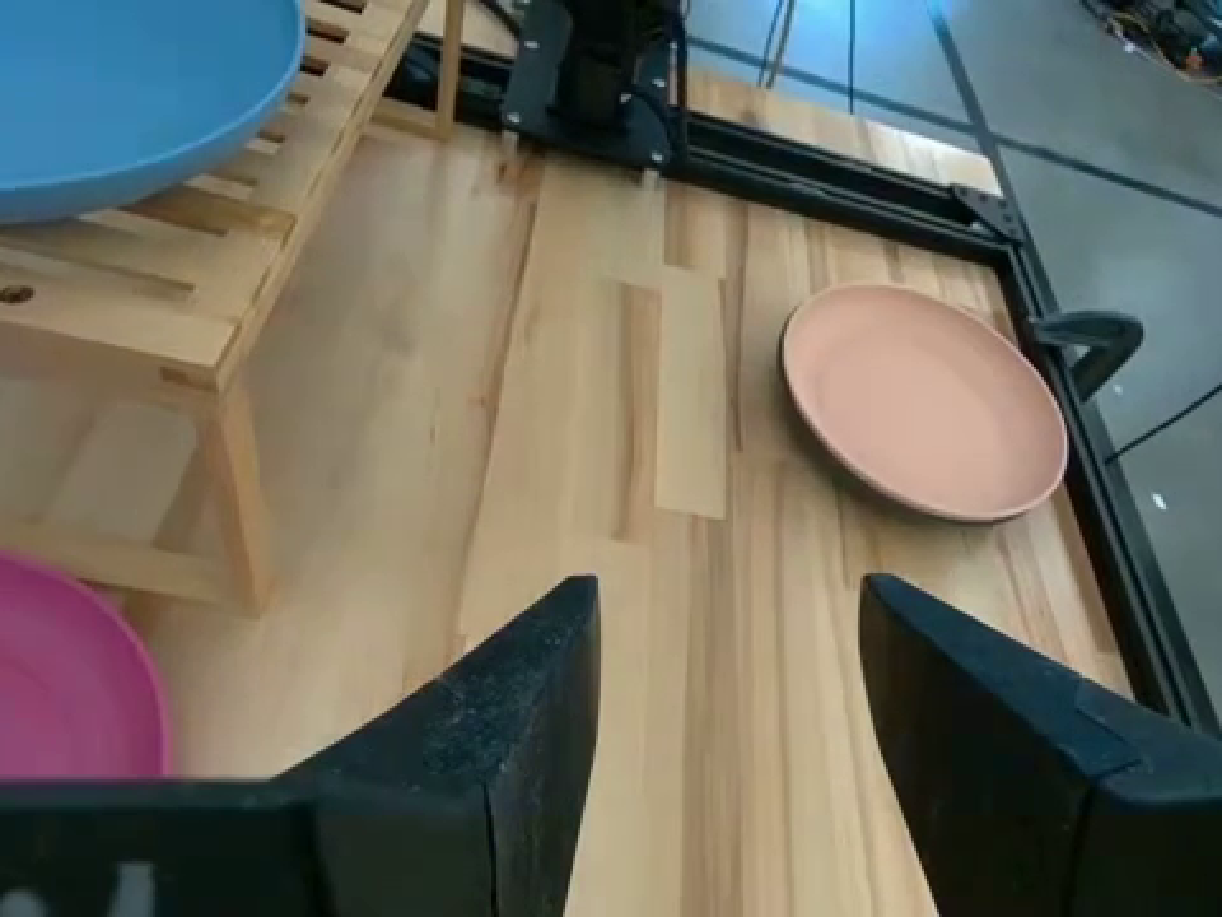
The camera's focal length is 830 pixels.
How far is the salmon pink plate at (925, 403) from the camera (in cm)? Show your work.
Real size ≈ 19.8 cm
Edges: (786, 325), (1058, 480)
Size in the image = √((1058 − 786)² + (480 − 325)²) = 313 px
Distance = focal length × real size / size in the image = 830 × 19.8 / 313 = 52.5 cm
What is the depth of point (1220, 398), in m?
2.292
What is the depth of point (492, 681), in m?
0.073
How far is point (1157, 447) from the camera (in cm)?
207.6
